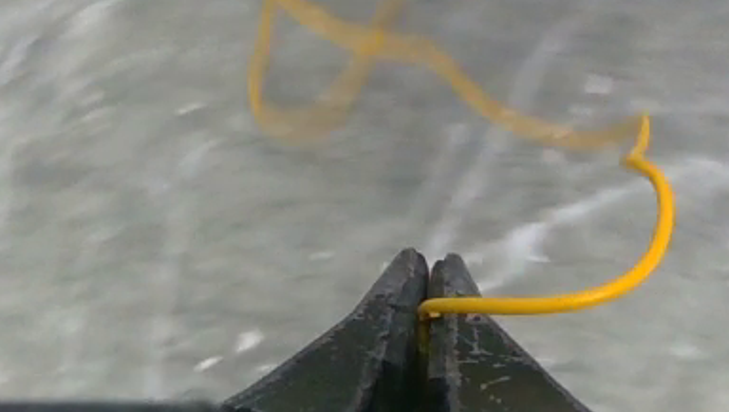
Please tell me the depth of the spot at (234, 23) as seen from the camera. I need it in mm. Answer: I'd say 250 millimetres.
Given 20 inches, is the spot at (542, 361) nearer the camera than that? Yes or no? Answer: yes
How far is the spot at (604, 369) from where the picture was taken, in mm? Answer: The camera is 287 millimetres from the spot at (604, 369).
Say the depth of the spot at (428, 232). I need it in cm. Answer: Approximately 26.8 centimetres.
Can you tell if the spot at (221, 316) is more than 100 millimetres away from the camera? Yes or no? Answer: yes
